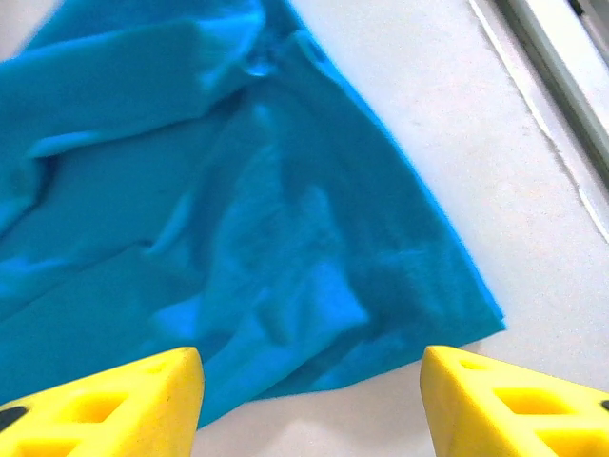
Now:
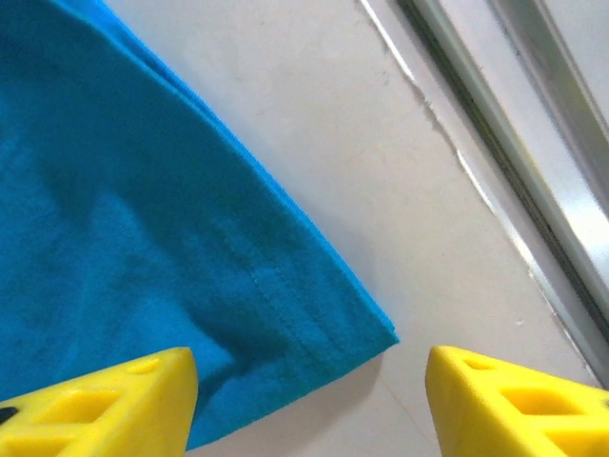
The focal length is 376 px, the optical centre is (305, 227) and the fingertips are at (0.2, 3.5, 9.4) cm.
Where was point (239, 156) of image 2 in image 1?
[407, 168]
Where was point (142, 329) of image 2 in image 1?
[314, 284]
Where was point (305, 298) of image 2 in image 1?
[433, 277]
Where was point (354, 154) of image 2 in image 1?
[495, 183]
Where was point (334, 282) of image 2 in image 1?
[457, 269]
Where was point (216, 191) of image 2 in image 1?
[386, 191]
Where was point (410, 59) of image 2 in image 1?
[549, 121]
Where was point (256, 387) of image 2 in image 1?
[385, 343]
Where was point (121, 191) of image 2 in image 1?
[324, 184]
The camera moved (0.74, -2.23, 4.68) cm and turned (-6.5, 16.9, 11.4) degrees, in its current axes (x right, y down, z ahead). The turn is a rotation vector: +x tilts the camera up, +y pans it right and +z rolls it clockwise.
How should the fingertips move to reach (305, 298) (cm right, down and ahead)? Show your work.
Match in image 1: (433, 277)
Lens distortion: small
With the camera's turn undone = (433, 277) rotated by (6.5, -16.9, -11.4) degrees = (320, 218)
Parallax in y = 218 - 298 = -80 px
Pixels from centre = 218 - 227 = -9 px
Depth = (focal length · move down - pixels from centre · move ahead) / parallax = (376 · (-2.23) - (-9) · 4.68) / (-80) = (-838.48 - (-42.12)) / (-80) = -796.36 / (-80) = 10.0 cm
Right of the camera = (x - centre x) · depth / focal length = (305 - 305) · 10.0 / 376 = 0.0 cm
Down from the camera = (y - centre y) · depth / focal length = (298 - 227) · 10.0 / 376 = 1.9 cm
From the fingertips = (right, down, depth) - fingertips = (0.0, 1.9, 10.0) - (0.2, 3.5, 9.4) = (-0.2, -1.6, 0.6) cm
Would the fingertips close on that exact spot? maybe
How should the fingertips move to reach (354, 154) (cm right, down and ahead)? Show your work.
Match in image 1: (495, 183)
Lens distortion: small
With the camera's turn undone = (495, 183) rotated by (6.5, -16.9, -11.4) degrees = (359, 121)
Parallax in y = 121 - 154 = -33 px
Pixels from centre = 121 - 227 = -106 px
Depth = (focal length · move down - pixels from centre · move ahead) / parallax = (376 · (-2.23) - (-106) · 4.68) / (-33) = (-838.48 - (-496.08)) / (-33) = -342.4 / (-33) = 10.4 cm
Right of the camera = (x - centre x) · depth / focal length = (354 - 305) · 10.4 / 376 = 1.4 cm
Down from the camera = (y - centre y) · depth / focal length = (154 - 227) · 10.4 / 376 = -2.0 cm
From the fingertips = (right, down, depth) - fingertips = (1.4, -2.0, 10.4) - (0.2, 3.5, 9.4) = (1.2, -5.5, 1.0) cm
Would the fingertips close on that exact spot? no
